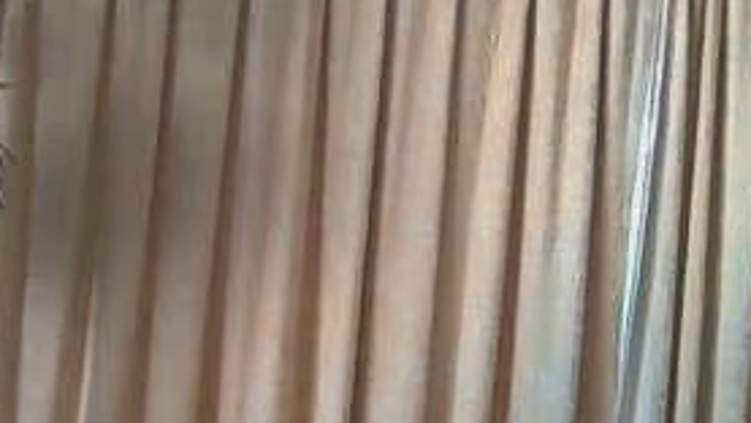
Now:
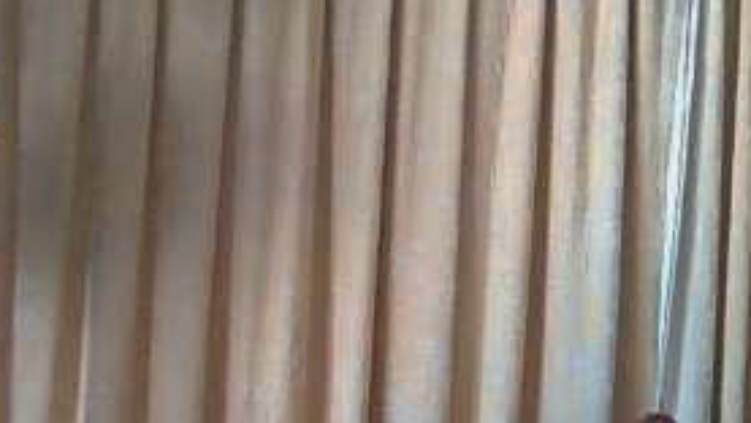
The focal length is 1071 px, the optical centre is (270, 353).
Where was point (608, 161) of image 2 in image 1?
[577, 196]
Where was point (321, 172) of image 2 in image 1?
[313, 196]
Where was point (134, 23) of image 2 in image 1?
[144, 52]
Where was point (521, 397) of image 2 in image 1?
[491, 410]
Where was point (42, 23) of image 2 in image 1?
[58, 49]
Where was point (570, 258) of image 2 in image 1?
[540, 284]
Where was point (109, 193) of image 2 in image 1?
[116, 210]
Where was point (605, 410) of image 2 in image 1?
out of view
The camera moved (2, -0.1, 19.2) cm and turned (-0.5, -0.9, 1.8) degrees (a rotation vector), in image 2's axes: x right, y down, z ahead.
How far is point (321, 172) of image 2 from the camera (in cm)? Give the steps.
In image 1: (313, 196)
Lens distortion: small
With the camera's turn undone = (313, 196) rotated by (0.5, 0.9, -1.8) degrees = (325, 185)
Shift in y = 185 - 172 = 13 px
Pixels from centre = 185 - 353 = -168 px
Depth = (focal length · move down - pixels from centre · move ahead) / shift = (1071 · (-0.1) - (-168) · 19.2) / 13 = (-107.1 - (-3225.6)) / 13 = 3118.5 / 13 = 239.9 cm
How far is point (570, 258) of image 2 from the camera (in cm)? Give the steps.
In image 1: (540, 284)
Lens distortion: small
With the camera's turn undone = (540, 284) rotated by (0.5, 0.9, -1.8) degrees = (556, 266)
Shift in x = 556 - 570 = -14 px
Pixels from centre = 556 - 270 = 286 px
Depth = (focal length · move right - pixels from centre · move ahead) / shift = (1071 · 2 - 286 · 19.2) / (-14) = (2142 - 5491.2) / (-14) = -3349.2 / (-14) = 239.2 cm
